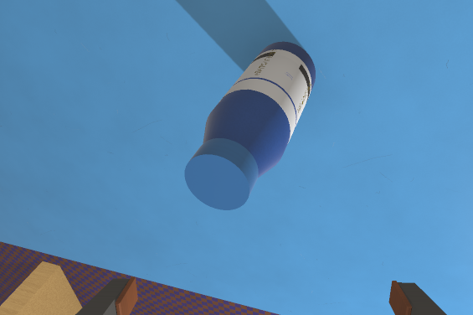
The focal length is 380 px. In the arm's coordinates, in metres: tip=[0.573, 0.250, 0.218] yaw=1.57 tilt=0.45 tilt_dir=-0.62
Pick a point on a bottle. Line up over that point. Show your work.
Bottle: at (251, 126)
Where the gripper would land: (320, 126)
Error right in the picture ~ -0.020 m
Error up in the picture ~ 0.050 m
Picture right, in the arm's axes = (cos(yaw), sin(yaw)) = (cos(1.57), sin(1.57)) = (0.001, 1.000)
Picture up, in the arm's axes = (-sin(yaw), cos(yaw)) = (-1.000, 0.001)
Move = error right * picture right + error up * picture up = -0.020 * (0.001, 1.000) + 0.050 * (-1.000, 0.001) = (-0.050, -0.020) m
Goal = tip + move = (0.573, 0.250) + (-0.050, -0.020) = (0.523, 0.230) m
Length of the move = sqrt((-0.050)**2 + (-0.020)**2) = 0.054 m
Lined up already (within 0.02 m)? 0.054 >= 0.02, so no
